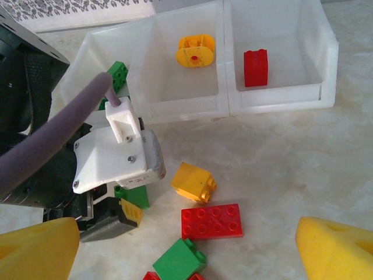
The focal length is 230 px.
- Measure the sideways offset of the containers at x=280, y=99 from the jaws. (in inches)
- Best guess: 4.4 inches to the right.
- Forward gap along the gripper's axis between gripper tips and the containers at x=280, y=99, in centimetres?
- 20.1 centimetres.
